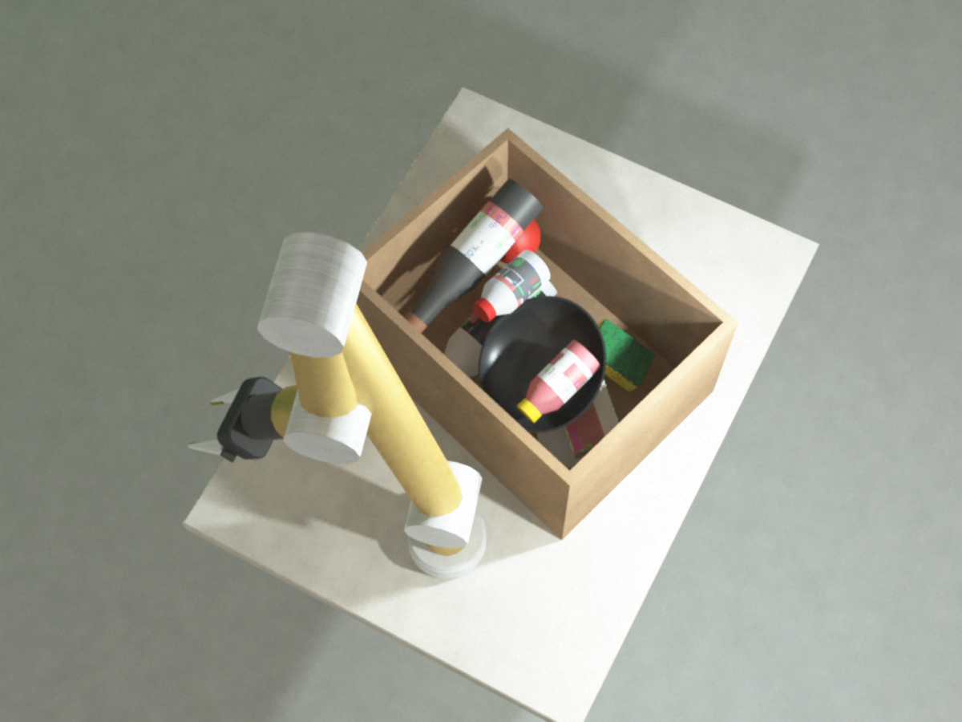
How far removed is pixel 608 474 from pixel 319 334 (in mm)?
667

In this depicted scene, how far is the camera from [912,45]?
322.7 centimetres

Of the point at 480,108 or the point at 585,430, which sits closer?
the point at 585,430

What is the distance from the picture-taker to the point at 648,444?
1.874 m

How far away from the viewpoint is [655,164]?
10.192 ft

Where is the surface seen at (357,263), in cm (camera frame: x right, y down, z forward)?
(-10.8, -8.6, 126.2)

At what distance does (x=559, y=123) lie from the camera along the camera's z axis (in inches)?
124.03

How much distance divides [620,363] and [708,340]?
0.624 feet

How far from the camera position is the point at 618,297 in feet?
6.408

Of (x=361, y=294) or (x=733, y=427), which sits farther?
(x=733, y=427)

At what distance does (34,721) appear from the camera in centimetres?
263.3

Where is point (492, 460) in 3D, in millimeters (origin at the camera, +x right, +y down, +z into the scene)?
(15, 129, 1863)

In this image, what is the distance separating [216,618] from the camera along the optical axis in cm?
270.8

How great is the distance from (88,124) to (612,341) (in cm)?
169.4

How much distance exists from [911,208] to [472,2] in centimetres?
108.8

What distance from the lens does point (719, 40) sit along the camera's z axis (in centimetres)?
323.7

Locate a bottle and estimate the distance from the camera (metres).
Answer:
[476,250], 1.825 metres

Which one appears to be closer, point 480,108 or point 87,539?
point 480,108
